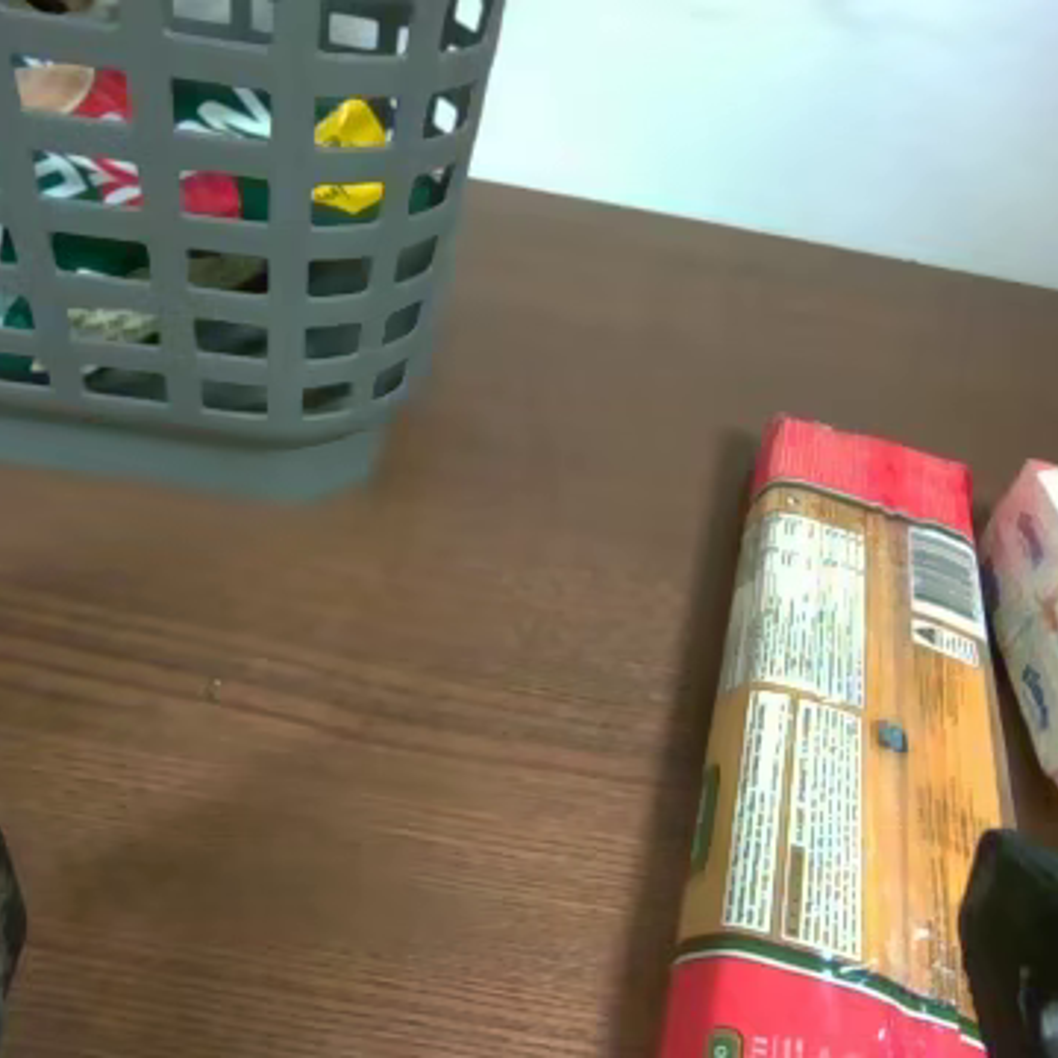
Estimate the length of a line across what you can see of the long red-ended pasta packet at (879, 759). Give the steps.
True size ≈ 8.4 cm
Edge pixels: (712, 735), (1003, 777)
Size in pixels = √((1003 - 712)² + (777 - 735)²) = 294 px
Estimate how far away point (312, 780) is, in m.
0.263
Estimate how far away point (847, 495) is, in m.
0.345
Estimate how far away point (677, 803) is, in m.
0.276
